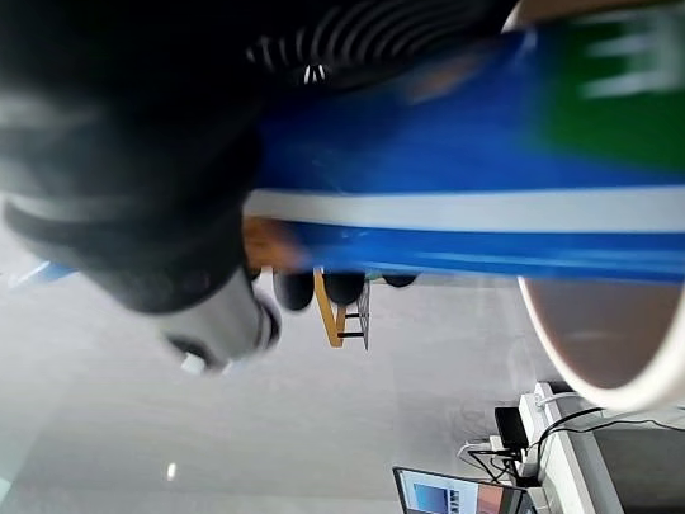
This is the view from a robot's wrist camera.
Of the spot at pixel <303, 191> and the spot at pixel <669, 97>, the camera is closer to the spot at pixel <669, 97>.
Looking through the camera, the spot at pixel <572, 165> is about 8 centimeters away.
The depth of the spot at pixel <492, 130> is 8 centimeters.
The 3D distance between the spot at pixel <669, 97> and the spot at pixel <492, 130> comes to 3 centimeters.
